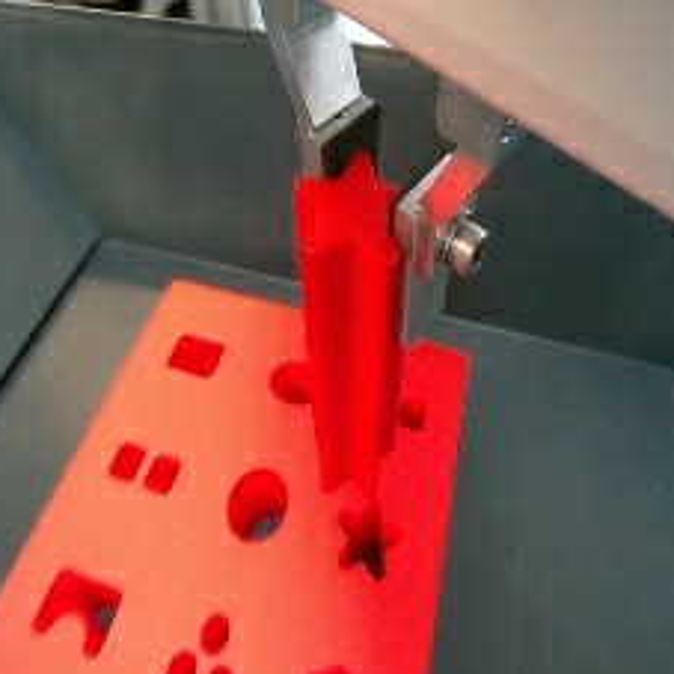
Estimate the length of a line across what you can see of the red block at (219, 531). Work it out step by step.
Actual size ≈ 22.9 cm
Endpoints: (46, 509), (440, 560)
Apparent size = √((440 - 46)² + (560 - 509)²) = 397 px
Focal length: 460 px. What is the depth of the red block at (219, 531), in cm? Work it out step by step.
Distance = focal length × actual size / apparent size = 460 × 22.9 / 397 = 26.5 cm
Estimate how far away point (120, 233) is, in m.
0.449
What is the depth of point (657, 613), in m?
0.285
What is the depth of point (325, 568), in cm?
25.1
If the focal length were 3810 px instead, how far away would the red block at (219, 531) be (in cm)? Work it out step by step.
Distance = focal length × actual size / apparent size = 3810 × 22.9 / 397 = 219.8 cm
